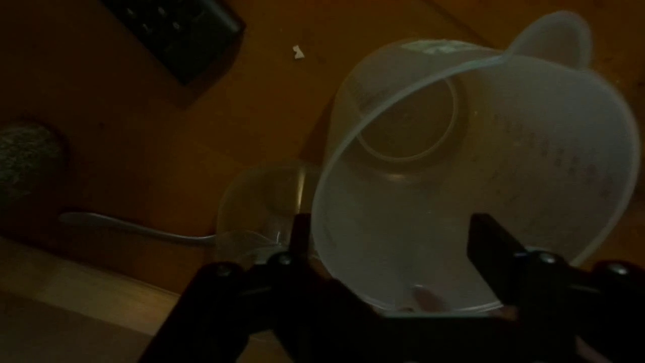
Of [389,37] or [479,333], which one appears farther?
[389,37]

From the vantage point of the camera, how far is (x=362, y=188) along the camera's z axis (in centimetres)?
25.4

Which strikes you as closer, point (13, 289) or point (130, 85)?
point (130, 85)

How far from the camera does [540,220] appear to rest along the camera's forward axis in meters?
0.188

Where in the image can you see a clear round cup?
(247,202)

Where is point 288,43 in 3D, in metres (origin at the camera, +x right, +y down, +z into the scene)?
(-0.024, -0.091, 0.239)

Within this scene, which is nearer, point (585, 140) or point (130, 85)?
point (585, 140)

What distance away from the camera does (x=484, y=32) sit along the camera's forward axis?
24.0 centimetres

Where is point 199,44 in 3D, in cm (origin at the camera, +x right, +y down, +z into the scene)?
(-7.4, -8.1, 21.6)

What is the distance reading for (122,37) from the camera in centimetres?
23.3

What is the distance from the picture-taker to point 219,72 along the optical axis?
9.72 inches

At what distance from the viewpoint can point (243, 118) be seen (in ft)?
0.865

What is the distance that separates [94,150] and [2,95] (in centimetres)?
6.3

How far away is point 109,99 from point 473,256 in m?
0.248

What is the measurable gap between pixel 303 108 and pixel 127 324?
0.224 meters

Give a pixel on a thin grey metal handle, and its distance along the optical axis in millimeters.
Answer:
(136, 229), 304 millimeters

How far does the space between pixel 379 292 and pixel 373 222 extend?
0.057 m

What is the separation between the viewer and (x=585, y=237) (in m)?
0.164

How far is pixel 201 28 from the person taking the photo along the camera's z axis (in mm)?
211
